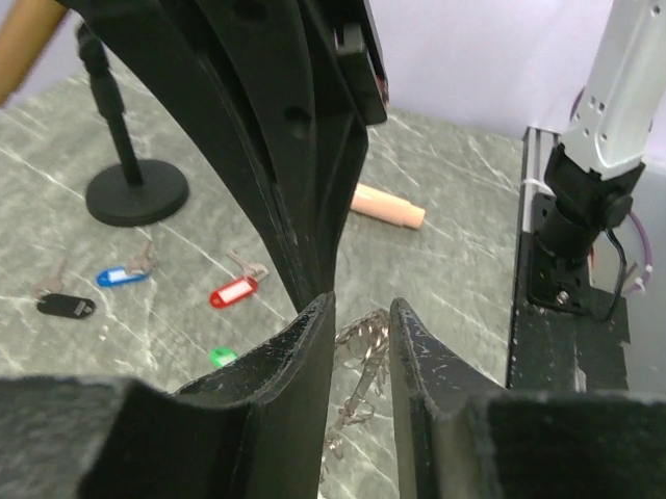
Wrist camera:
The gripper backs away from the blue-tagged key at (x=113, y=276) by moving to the right.
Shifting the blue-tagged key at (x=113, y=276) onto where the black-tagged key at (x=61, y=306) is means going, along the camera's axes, 1.1 inches left, 1.0 inches down and 1.3 inches back.
